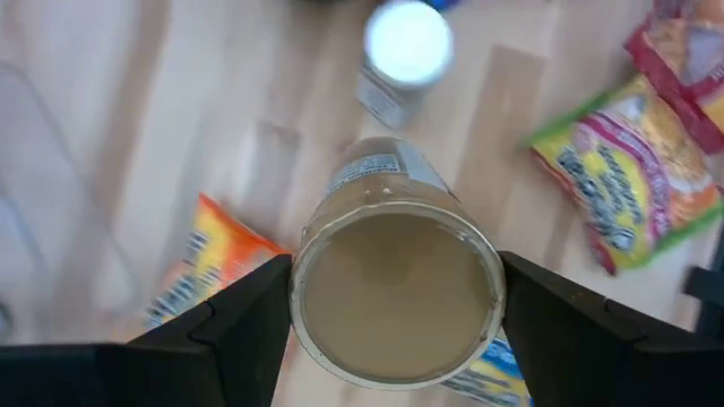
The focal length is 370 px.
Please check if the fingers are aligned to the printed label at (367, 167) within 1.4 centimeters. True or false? False.
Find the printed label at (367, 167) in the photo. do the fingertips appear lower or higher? Lower.
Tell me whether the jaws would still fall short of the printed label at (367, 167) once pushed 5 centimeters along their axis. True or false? False.
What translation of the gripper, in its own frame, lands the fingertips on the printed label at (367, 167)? 0.9 centimeters left, 2.4 centimeters up and 2.9 centimeters forward.
